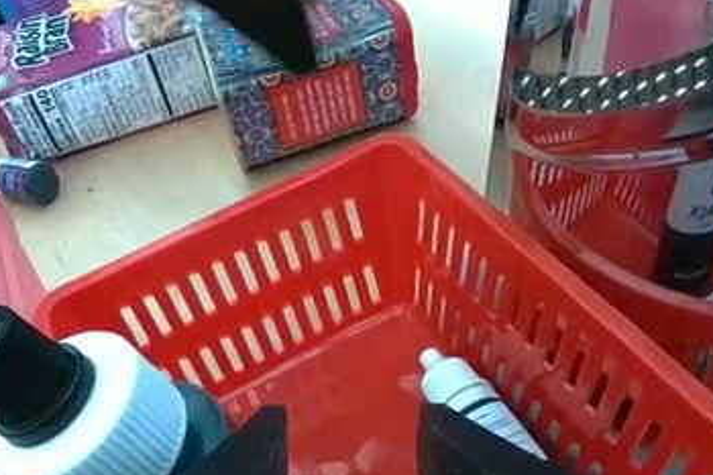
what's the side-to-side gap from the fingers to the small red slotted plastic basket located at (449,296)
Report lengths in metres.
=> Approximately 0.034m right.
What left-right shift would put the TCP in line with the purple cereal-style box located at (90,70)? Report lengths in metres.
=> Just about 0.096m left.
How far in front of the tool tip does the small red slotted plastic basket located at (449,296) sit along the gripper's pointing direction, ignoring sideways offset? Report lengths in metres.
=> 0.075m more.
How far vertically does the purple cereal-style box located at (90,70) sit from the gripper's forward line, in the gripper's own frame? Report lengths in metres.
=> The purple cereal-style box located at (90,70) is 0.055m up.
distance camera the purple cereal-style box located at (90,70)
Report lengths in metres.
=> The purple cereal-style box located at (90,70) sits about 0.287m away.
